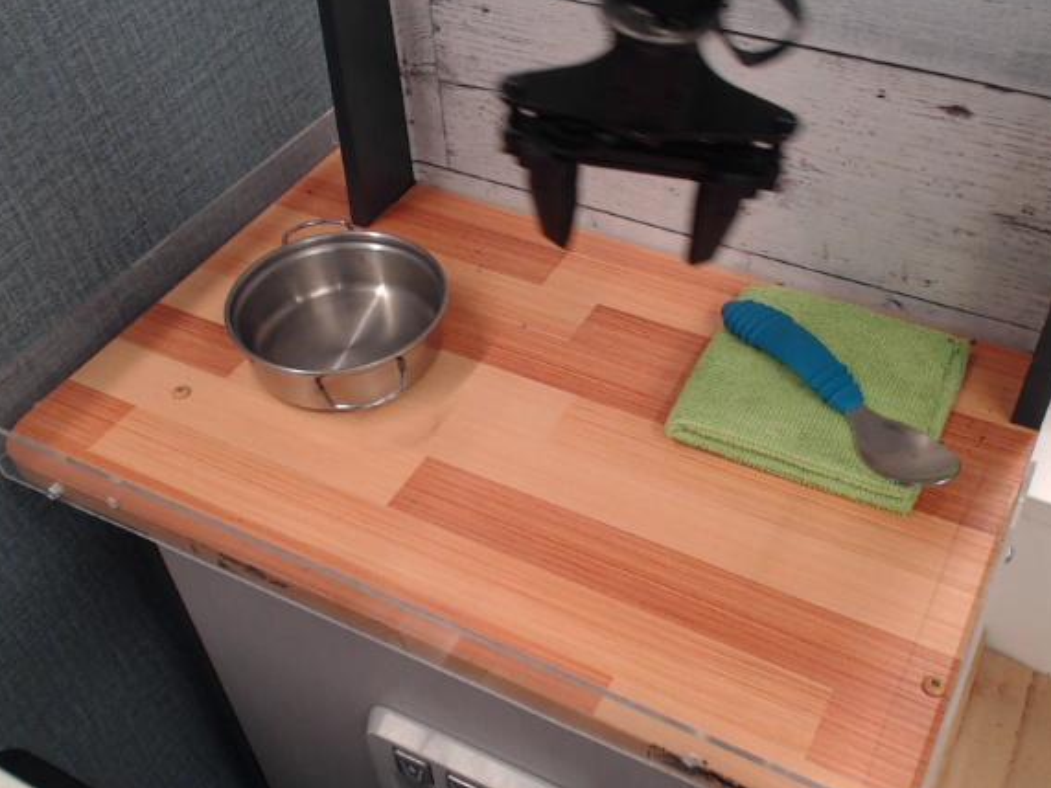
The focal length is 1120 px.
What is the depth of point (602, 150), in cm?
40.0
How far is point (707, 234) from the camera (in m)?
0.42
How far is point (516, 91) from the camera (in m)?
0.39
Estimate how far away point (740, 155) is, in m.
0.39
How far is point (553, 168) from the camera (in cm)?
39.8
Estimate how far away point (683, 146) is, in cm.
40.0
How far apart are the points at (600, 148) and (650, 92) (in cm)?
3.8
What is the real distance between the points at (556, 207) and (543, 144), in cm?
2.9
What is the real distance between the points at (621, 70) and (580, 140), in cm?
4.3
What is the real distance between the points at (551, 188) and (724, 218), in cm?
6.4
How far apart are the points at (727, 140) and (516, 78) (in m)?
0.08
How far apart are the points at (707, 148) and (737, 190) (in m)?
0.02
